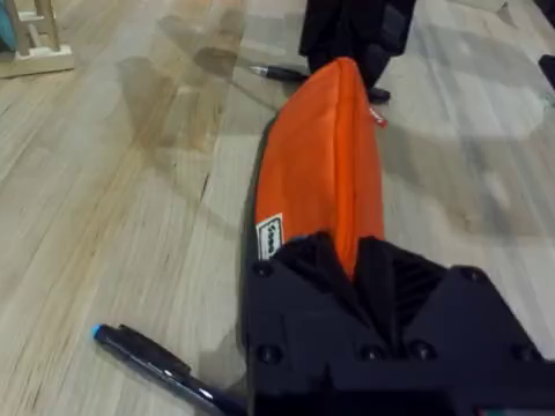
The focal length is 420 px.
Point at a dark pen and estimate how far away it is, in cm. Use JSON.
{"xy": [133, 348], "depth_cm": 22.5}
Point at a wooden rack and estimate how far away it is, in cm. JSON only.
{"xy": [44, 56], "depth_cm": 36.5}
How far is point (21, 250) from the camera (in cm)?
26.2
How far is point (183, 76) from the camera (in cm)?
40.5
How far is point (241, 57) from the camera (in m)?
0.44
